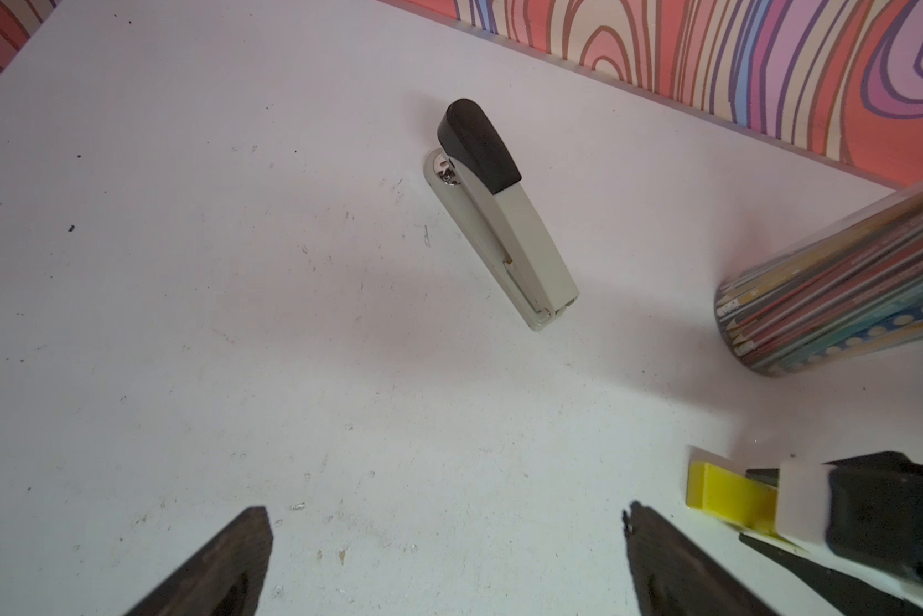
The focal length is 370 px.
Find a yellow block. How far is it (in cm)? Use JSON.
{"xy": [739, 500], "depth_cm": 23.9}
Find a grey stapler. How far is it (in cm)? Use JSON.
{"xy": [470, 170], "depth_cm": 24.1}
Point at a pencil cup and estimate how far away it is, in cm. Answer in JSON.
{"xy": [869, 288], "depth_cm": 20.9}
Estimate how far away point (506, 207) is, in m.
0.23
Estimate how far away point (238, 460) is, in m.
0.21
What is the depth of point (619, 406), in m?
0.26
